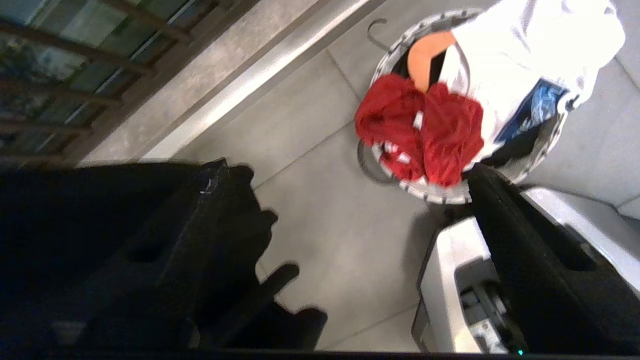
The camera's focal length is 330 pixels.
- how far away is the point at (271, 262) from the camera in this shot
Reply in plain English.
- Close to 1.153 m.
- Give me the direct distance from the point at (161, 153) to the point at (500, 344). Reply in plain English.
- Around 1.070 m, point to point.
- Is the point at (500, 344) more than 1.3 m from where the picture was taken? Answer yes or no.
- no
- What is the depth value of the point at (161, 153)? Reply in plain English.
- 1.004 m from the camera.
